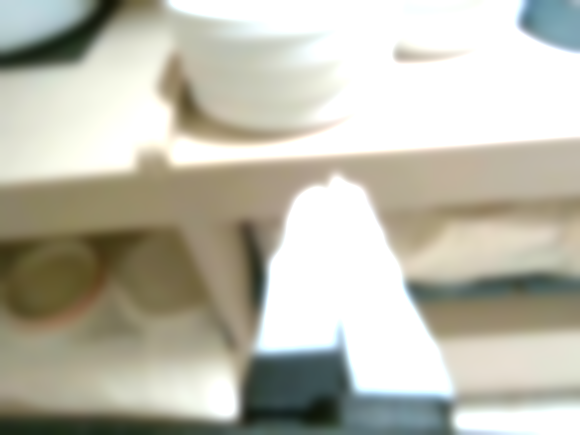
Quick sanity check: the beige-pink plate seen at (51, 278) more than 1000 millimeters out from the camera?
Nope.
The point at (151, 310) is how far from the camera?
762 millimeters.
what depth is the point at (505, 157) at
392 millimeters.
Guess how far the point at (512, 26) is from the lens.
487 millimeters.
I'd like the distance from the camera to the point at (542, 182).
425 millimeters.
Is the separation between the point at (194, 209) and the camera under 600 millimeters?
Yep.
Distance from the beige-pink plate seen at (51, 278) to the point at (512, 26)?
953 millimeters.
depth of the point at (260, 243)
694 millimeters.
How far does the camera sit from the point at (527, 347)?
785 millimeters.
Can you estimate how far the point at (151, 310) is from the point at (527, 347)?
770 millimeters.
